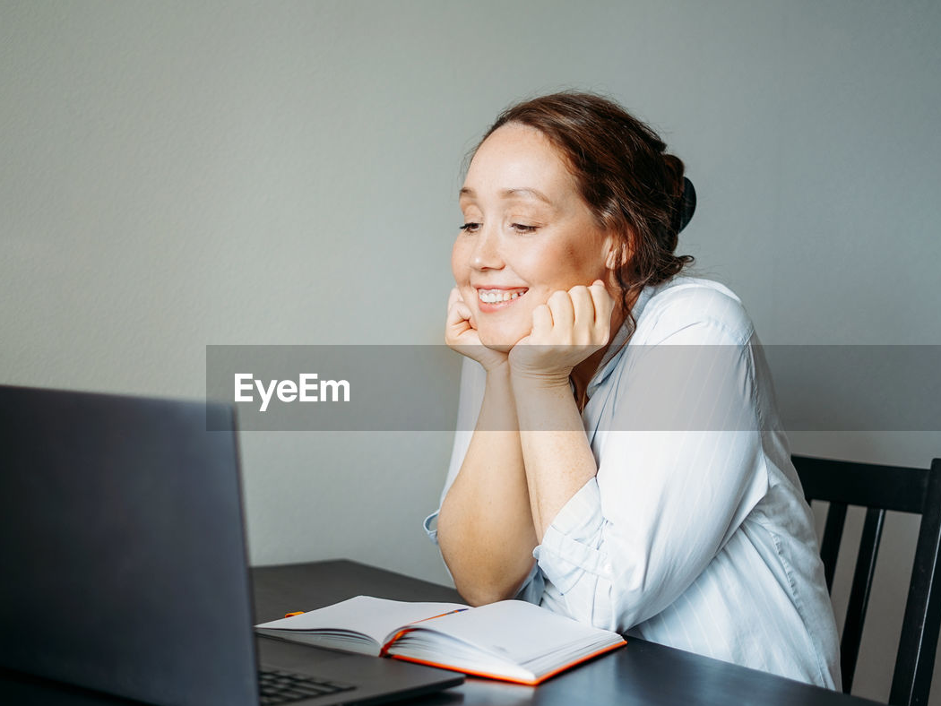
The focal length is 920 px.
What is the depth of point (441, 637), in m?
0.899
